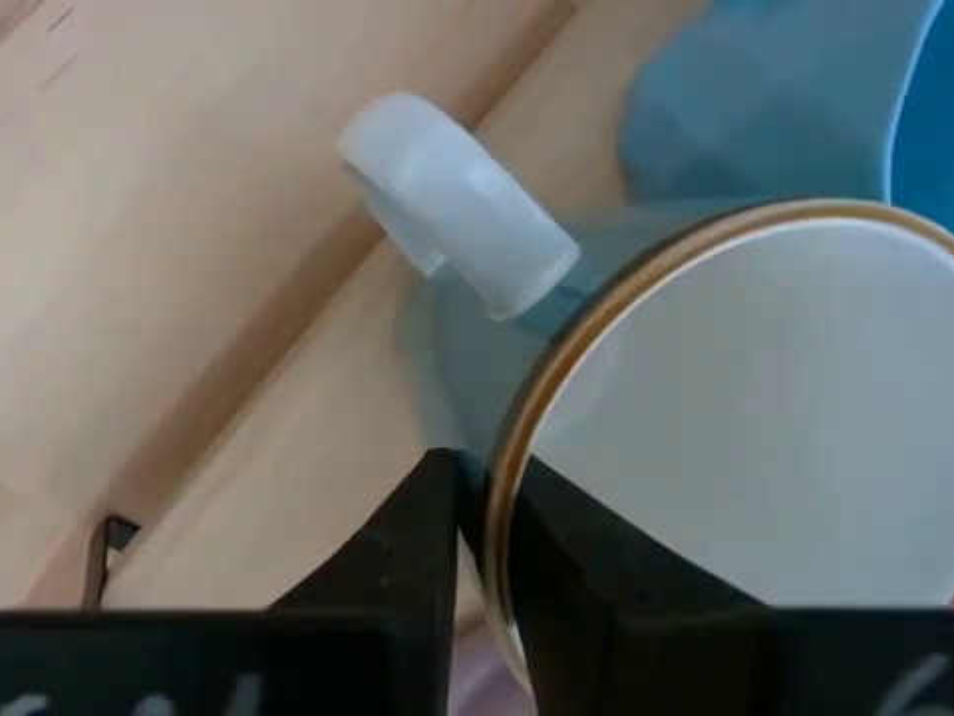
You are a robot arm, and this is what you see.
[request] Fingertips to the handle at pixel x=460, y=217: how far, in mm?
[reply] 42 mm
